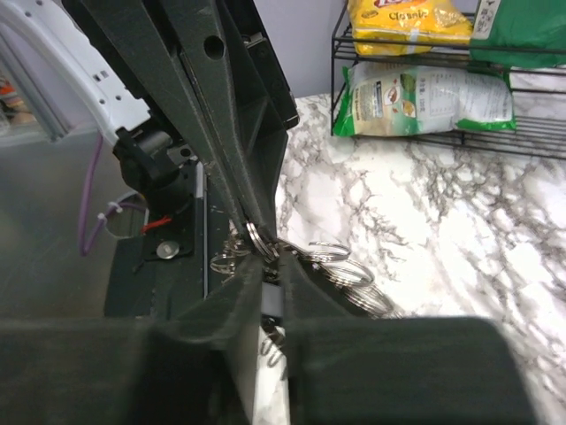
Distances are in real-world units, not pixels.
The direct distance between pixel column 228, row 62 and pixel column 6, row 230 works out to 57.6 centimeters.
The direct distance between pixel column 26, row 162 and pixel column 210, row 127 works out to 68.2 centimeters.
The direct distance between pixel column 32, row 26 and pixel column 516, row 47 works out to 56.1 centimeters.
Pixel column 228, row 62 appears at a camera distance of 14.0 centimeters.
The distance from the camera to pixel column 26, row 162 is 64.6 centimeters.
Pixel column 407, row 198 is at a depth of 50.4 centimeters.
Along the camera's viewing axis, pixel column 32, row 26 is 36.9 centimeters out.
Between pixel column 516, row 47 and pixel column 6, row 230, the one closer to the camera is pixel column 516, row 47.
